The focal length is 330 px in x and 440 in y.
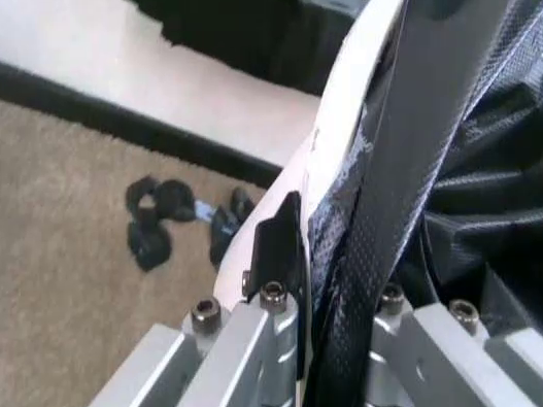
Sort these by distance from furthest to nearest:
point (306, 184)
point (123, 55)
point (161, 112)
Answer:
point (161, 112)
point (123, 55)
point (306, 184)

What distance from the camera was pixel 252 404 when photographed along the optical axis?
7.4 cm

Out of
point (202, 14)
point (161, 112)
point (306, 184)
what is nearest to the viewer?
point (306, 184)

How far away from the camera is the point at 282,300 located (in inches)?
3.43

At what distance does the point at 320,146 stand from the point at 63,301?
43.3cm

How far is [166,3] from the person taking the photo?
0.355 m

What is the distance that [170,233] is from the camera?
1.753 feet

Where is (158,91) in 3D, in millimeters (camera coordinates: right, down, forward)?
(-166, -124, 498)

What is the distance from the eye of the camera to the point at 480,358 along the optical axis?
6.4 centimetres

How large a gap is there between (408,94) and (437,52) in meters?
0.013

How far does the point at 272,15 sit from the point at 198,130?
0.784 feet

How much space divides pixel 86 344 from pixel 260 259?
0.406 meters

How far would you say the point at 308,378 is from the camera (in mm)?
101

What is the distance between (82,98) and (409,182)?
20.36 inches

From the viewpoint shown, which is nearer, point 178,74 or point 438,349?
point 438,349

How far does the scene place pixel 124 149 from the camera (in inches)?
21.34

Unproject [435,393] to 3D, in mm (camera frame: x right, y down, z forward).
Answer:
(36, 31, 70)

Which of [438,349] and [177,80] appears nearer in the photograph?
[438,349]

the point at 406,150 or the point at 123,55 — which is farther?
the point at 123,55

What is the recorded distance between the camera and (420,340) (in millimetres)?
73

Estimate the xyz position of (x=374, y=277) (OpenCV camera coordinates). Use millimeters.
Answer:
(28, 15, 89)

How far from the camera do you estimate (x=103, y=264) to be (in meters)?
0.466
